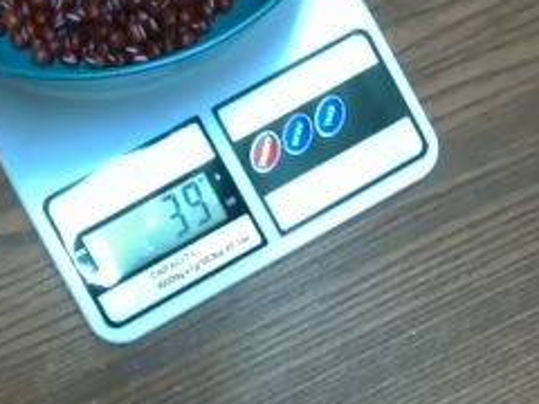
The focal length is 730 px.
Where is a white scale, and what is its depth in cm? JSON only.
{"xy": [185, 178], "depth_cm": 27.6}
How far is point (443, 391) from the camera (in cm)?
28.6
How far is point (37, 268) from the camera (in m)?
0.291
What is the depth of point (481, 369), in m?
0.288
